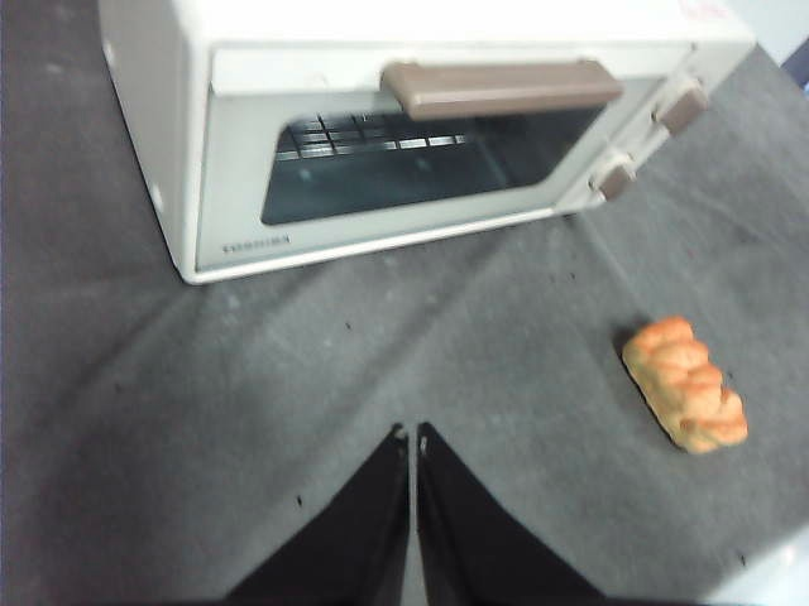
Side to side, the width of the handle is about 2.6 centimetres.
